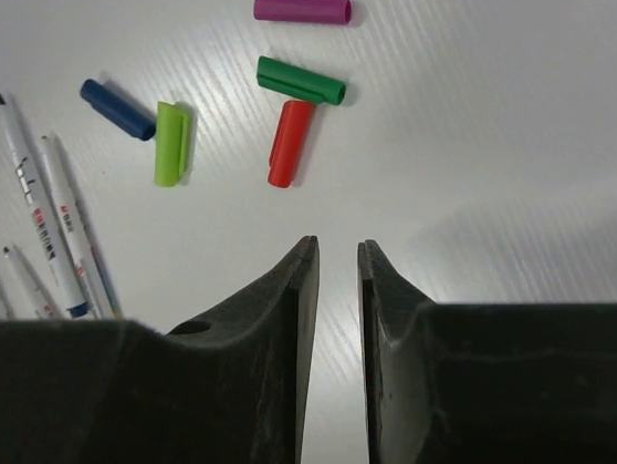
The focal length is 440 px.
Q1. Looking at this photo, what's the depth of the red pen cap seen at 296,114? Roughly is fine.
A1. 19 cm

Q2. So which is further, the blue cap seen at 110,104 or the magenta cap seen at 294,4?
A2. the blue cap

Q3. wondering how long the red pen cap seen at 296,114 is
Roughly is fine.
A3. 4 cm

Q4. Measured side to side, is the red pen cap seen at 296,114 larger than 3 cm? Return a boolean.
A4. false

